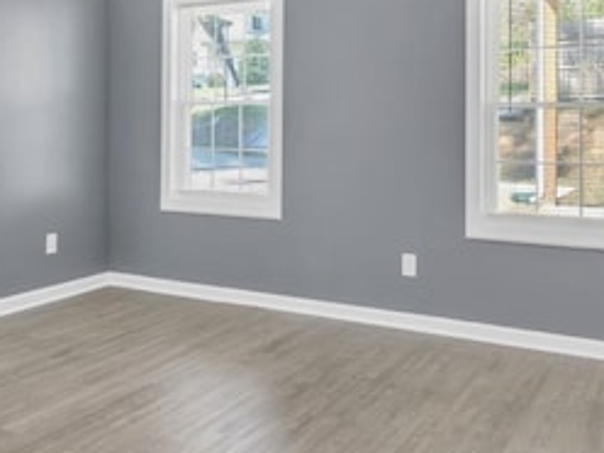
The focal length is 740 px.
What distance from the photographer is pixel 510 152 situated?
4.28 meters

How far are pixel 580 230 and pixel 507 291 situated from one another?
549 millimetres

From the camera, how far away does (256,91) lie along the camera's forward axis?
16.6 feet

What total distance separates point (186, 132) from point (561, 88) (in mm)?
2681

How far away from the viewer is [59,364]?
13.0ft

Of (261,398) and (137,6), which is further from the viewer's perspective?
(137,6)

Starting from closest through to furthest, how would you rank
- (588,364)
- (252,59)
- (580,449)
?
(580,449), (588,364), (252,59)

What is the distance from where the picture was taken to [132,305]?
5.13 meters

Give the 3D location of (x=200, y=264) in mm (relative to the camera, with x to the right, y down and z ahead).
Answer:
(-720, 245, 5366)

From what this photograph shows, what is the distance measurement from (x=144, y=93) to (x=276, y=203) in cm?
139

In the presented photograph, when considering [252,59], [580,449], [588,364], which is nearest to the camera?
[580,449]

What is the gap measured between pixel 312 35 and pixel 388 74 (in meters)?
0.59

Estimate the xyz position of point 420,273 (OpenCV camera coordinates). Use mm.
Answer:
(723, 270, 4564)

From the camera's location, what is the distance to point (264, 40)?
4.99 metres

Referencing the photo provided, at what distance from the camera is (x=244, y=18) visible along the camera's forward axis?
16.6 feet

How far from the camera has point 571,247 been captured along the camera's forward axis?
13.4ft

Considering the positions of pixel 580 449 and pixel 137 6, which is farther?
pixel 137 6

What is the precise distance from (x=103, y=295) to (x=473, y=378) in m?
2.81

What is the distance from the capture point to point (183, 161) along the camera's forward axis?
5.44m

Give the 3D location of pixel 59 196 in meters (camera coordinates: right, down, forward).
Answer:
(-1.72, -0.24, 5.29)

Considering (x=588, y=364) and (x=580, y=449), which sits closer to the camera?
(x=580, y=449)

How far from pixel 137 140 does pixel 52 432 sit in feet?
9.27

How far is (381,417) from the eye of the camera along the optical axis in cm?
329
